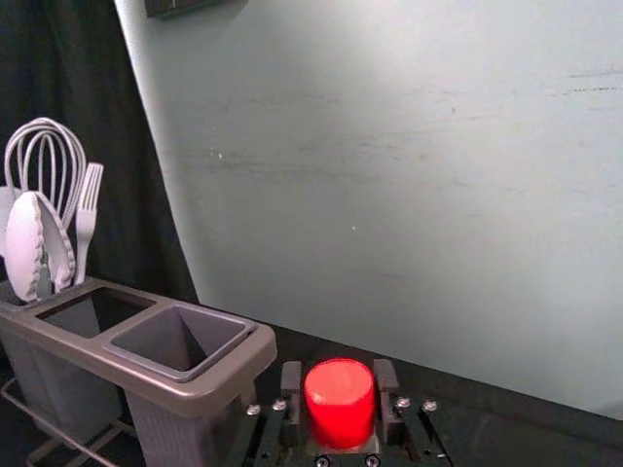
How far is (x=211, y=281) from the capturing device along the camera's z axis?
3.304ft

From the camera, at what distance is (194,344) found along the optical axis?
9.08 inches

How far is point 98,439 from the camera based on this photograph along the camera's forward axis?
33.9cm

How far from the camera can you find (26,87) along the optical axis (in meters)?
0.739

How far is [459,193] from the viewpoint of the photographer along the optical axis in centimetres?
61.5

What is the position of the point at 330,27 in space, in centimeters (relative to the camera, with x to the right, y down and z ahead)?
(3.3, -34.5, 63.5)

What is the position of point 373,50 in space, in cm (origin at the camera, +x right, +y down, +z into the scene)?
(10.0, -29.6, 61.2)

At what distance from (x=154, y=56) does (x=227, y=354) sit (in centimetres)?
86.3

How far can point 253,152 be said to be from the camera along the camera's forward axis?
2.632ft

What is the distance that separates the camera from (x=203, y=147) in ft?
2.857

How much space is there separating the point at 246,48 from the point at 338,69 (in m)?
0.201

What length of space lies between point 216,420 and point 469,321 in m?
0.597

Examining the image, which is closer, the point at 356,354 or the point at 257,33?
the point at 356,354

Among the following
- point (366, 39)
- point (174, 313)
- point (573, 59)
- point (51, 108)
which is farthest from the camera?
point (51, 108)

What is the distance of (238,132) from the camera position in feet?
2.647

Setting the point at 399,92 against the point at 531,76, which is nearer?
the point at 531,76

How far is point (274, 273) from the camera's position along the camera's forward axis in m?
0.882

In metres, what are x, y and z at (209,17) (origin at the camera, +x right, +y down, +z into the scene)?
(-0.199, -0.428, 0.748)

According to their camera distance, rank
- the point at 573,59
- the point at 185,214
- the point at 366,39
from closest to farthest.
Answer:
the point at 573,59 < the point at 366,39 < the point at 185,214

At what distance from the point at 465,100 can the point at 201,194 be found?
2.035 feet

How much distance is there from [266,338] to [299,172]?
595mm

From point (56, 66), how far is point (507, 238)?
0.914m
